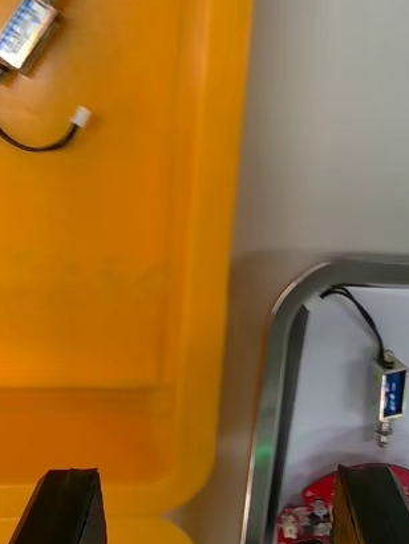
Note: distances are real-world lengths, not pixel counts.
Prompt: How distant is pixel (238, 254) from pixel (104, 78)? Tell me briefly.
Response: Approximately 10.4cm.

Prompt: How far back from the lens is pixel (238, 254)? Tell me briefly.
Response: Looks like 26.0cm.

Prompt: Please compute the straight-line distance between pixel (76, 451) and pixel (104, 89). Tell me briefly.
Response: Estimated: 15.8cm.

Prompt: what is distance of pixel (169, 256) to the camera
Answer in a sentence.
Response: I'd say 25.4cm.

